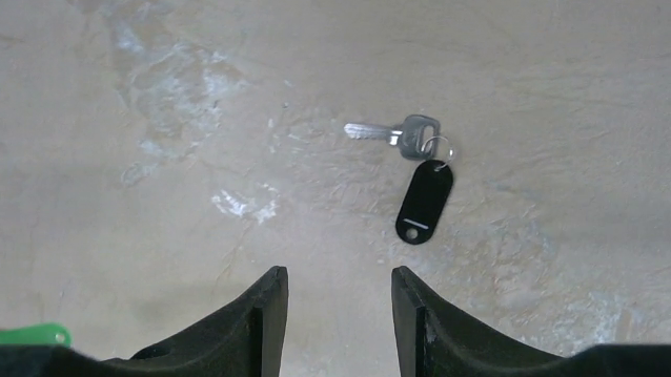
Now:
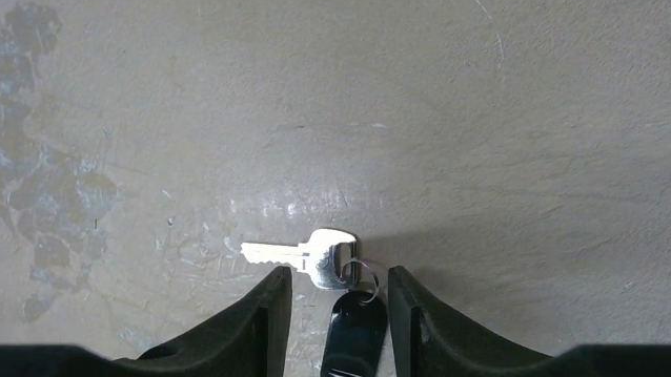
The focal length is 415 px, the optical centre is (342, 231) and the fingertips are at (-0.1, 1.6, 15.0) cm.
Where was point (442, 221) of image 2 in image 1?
[501, 114]
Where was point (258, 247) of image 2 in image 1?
[358, 127]
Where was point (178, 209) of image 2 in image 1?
[295, 95]
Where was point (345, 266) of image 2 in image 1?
[428, 141]
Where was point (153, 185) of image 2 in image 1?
[276, 75]
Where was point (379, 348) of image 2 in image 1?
[442, 204]
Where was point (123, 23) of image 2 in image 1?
out of view
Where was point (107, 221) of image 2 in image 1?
[227, 102]
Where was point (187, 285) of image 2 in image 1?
[290, 156]
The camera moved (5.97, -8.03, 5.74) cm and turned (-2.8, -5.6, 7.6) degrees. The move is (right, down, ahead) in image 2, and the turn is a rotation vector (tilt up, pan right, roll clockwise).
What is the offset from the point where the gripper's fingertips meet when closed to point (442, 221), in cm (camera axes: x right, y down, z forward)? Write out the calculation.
Same point in image 1: (501, 114)
Lens distortion: small
With the camera's turn undone = (501, 114) rotated by (2.8, 5.6, -7.6) degrees = (533, 62)
Shift in y = 62 − 221 = -159 px
Pixels from centre = 62 − 231 = -169 px
Depth = (focal length × move down − pixels from centre × move ahead) / shift = (415 × (-8.03) − (-169) × 5.74) / (-159) = (-3332.45 − (-970.06)) / (-159) = -2362.39 / (-159) = 14.9 cm
Right of the camera = (x − centre x) × depth / focal length = (442 − 342) × 14.9 / 415 = 3.6 cm
Down from the camera = (y − centre y) × depth / focal length = (221 − 231) × 14.9 / 415 = -0.4 cm
From the fingertips = (right, down, depth) − fingertips = (3.6, -0.4, 14.9) − (-0.1, 1.6, 15.0) = (3.7, -2.0, -0.1) cm
Would closing now pinch that exact spot? maybe
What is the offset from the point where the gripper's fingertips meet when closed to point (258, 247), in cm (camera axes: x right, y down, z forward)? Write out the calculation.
Same point in image 1: (358, 127)
Lens distortion: small
With the camera's turn undone = (358, 127) rotated by (2.8, 5.6, -7.6) degrees = (384, 100)
Shift in y = 100 − 247 = -147 px
Pixels from centre = 100 − 231 = -131 px
Depth = (focal length × move down − pixels from centre × move ahead) / shift = (415 × (-8.03) − (-131) × 5.74) / (-147) = (-3332.45 − (-751.94)) / (-147) = -2580.51 / (-147) = 17.6 cm
Right of the camera = (x − centre x) × depth / focal length = (258 − 342) × 17.6 / 415 = -3.6 cm
Down from the camera = (y − centre y) × depth / focal length = (247 − 231) × 17.6 / 415 = 0.7 cm
From the fingertips = (right, down, depth) − fingertips = (-3.6, 0.7, 17.6) − (-0.1, 1.6, 15.0) = (-3.5, -0.9, 2.6) cm
Would closing now pinch that exact spot? no
